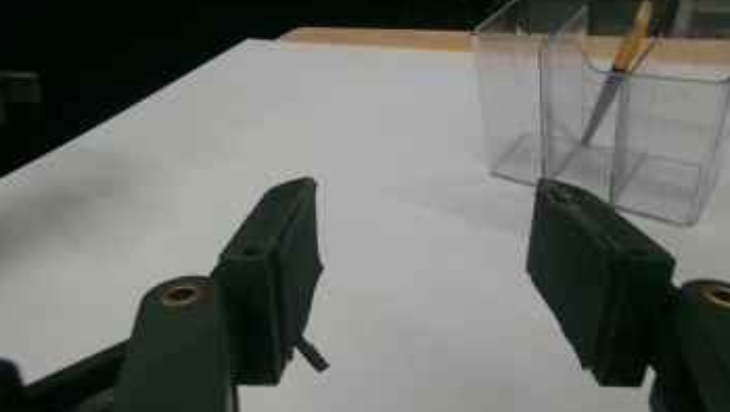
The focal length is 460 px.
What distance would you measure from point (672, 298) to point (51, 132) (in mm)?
1249

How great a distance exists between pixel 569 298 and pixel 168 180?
1.341 ft

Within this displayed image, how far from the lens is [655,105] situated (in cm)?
20.3

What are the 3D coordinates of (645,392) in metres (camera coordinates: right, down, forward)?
(0.115, 0.077, 0.180)

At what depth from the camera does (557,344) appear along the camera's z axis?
0.675 ft

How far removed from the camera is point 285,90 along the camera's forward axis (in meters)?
0.522

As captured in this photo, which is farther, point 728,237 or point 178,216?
point 178,216

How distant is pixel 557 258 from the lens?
0.091 m

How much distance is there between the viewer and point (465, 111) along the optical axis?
1.261 feet

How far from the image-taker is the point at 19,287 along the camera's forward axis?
356 millimetres

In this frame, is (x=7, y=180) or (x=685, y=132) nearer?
(x=685, y=132)

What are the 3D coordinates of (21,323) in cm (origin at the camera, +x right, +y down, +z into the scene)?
(-23.6, 8.1, 32.2)

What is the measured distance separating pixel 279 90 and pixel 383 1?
1.217 m

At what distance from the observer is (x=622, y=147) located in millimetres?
228

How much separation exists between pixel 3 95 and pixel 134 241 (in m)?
0.160

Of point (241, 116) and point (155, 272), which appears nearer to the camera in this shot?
point (155, 272)

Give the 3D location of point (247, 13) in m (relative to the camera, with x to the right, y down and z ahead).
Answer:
(-0.367, -0.608, 1.444)

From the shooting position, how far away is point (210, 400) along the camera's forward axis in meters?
0.053

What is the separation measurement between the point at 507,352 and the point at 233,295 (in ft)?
0.555

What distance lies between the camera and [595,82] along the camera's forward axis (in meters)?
0.217

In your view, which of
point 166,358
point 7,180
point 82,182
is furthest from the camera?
point 7,180

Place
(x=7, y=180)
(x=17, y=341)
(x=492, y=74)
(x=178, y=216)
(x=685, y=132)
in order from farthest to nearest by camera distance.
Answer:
(x=7, y=180) > (x=178, y=216) > (x=17, y=341) > (x=492, y=74) > (x=685, y=132)

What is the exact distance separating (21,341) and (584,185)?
37.2 centimetres
